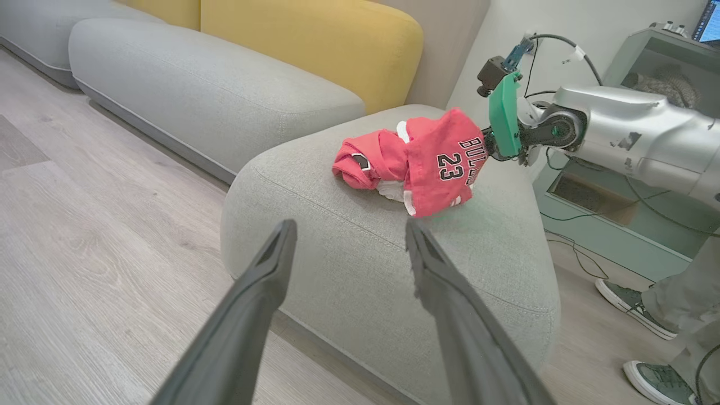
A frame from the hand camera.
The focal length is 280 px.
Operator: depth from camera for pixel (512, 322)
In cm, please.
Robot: The distance from the camera to pixel (512, 322) is 34.3 cm.
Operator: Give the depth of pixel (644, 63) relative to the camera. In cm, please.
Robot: The camera sees pixel (644, 63) at a depth of 107.5 cm.
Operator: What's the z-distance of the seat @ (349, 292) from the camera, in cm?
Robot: The z-distance from the camera to the seat @ (349, 292) is 40.0 cm.
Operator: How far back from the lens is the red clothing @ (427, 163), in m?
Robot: Along the camera's viewing axis, the red clothing @ (427, 163) is 0.369 m out.
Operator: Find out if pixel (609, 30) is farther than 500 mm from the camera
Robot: yes
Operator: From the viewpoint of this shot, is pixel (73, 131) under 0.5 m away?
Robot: no
